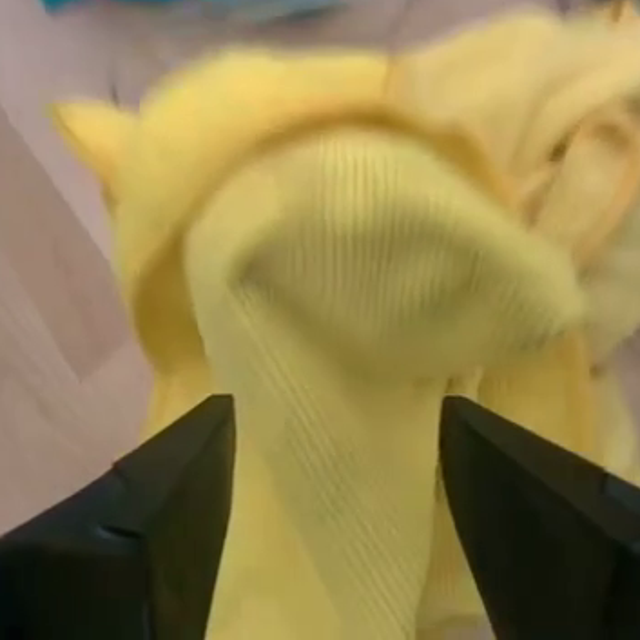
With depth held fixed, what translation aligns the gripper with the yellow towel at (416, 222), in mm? 18 to the right, 29 up
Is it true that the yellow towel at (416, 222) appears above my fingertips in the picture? yes
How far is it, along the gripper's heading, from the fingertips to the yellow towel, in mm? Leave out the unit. 35
